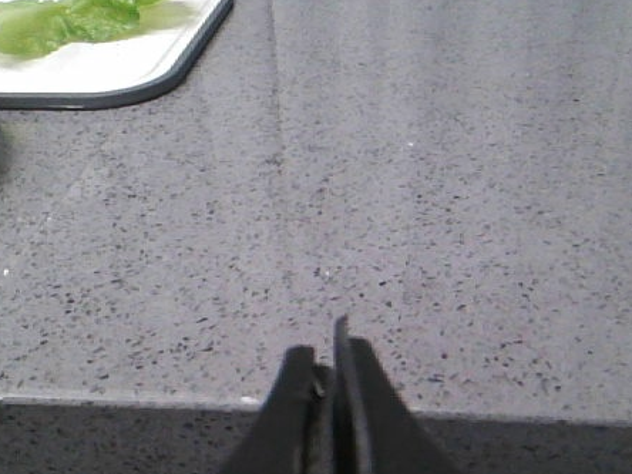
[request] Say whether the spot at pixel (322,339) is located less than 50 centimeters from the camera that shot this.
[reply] yes
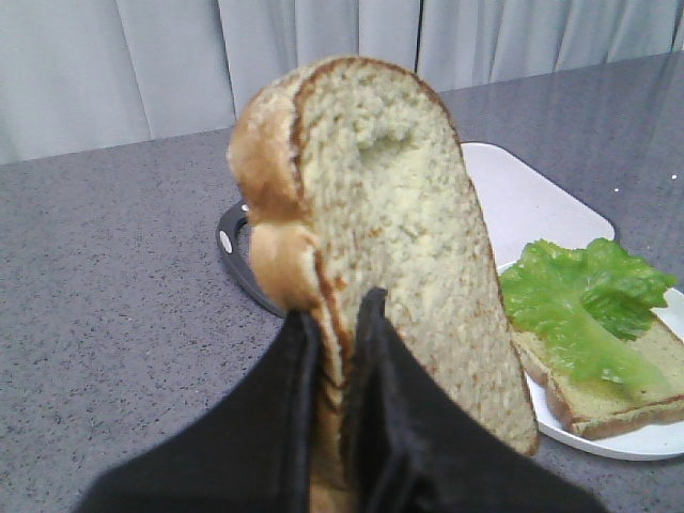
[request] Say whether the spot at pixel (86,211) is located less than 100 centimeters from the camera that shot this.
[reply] yes
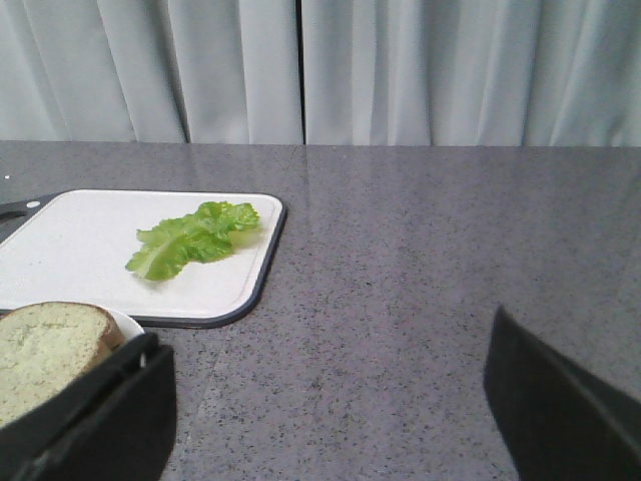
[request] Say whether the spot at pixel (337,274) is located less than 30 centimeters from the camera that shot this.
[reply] no
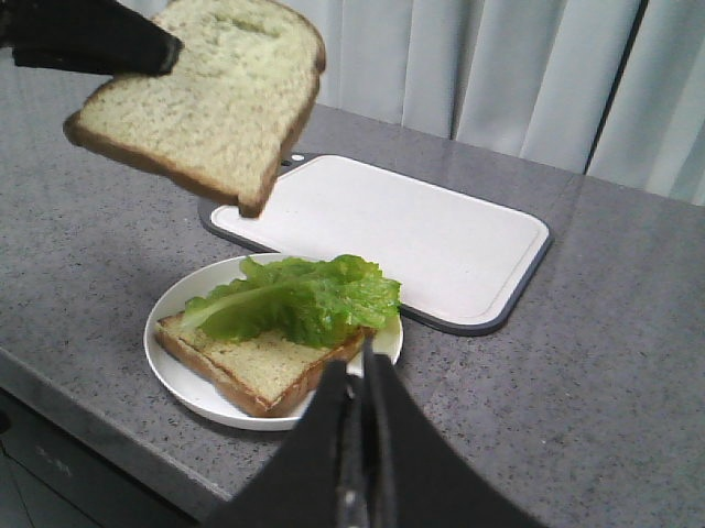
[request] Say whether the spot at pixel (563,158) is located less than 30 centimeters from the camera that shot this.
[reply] no
